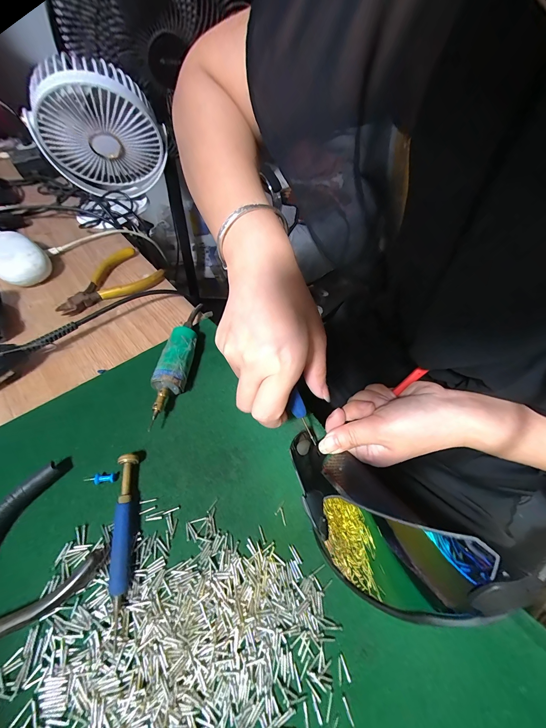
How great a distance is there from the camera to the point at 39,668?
160 millimetres

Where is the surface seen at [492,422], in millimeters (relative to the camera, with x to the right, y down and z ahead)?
(161, 43, 207)

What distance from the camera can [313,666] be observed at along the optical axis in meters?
0.17

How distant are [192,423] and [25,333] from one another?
21.6cm

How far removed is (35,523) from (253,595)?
0.16 metres

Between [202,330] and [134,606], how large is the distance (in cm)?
23.5

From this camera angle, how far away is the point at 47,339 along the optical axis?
272mm

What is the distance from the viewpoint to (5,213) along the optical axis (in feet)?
1.32

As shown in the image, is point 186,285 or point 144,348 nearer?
point 144,348

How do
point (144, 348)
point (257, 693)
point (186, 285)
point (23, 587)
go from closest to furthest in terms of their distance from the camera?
point (257, 693), point (23, 587), point (144, 348), point (186, 285)

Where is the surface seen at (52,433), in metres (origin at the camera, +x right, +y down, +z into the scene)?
(-0.187, 0.059, 0.239)

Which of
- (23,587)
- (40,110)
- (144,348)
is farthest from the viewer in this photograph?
(40,110)

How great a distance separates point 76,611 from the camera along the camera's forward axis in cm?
17.5

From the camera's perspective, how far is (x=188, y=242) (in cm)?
131.0

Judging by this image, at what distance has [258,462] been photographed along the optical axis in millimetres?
234

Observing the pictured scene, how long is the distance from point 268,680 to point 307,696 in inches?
0.94

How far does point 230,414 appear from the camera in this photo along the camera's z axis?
0.26 m

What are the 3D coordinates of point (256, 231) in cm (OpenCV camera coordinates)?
(-1.2, -9.2, 19.5)

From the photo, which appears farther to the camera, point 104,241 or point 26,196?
point 26,196

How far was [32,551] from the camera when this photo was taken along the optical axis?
19.0cm

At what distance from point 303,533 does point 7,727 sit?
0.18 metres

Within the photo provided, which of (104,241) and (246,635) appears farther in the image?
(104,241)

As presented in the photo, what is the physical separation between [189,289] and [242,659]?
1.49 m
